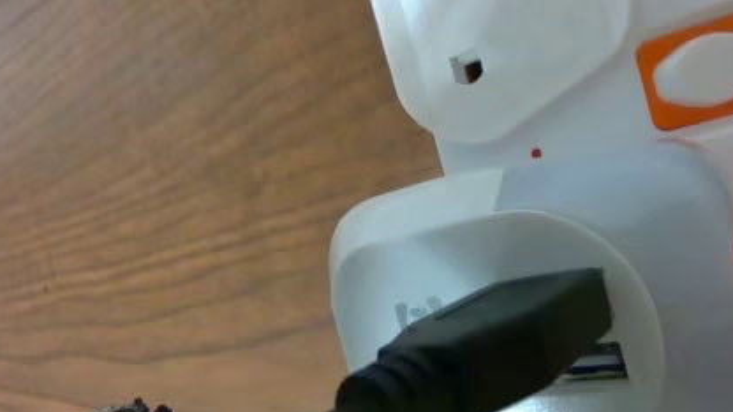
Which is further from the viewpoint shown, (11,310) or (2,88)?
(11,310)

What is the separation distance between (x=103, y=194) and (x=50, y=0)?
3.10 inches

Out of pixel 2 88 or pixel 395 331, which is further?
pixel 2 88

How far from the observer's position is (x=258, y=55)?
0.592 feet

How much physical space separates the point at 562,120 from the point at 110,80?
0.184 m

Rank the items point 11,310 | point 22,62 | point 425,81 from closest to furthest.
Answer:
point 425,81, point 22,62, point 11,310

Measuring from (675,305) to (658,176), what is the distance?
1.7 cm

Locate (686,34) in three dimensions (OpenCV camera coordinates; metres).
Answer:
(0.051, -0.028, 0.088)

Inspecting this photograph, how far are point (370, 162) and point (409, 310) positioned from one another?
0.262 feet

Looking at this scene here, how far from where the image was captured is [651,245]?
6.8cm

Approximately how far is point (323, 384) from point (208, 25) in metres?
0.121

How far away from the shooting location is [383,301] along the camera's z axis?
0.295 feet

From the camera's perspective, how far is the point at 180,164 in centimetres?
21.0

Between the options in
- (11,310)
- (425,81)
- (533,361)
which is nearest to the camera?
(533,361)

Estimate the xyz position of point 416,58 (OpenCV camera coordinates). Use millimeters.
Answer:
(10, -29, 114)

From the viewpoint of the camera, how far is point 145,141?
0.219m

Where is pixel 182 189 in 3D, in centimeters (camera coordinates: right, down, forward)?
(-6.5, -0.6, 21.1)

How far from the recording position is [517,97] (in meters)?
0.103

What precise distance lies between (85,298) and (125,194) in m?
0.061

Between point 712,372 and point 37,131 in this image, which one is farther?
point 37,131

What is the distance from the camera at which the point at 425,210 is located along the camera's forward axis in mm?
84

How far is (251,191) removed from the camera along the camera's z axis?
0.191 meters

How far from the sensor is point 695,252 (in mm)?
67
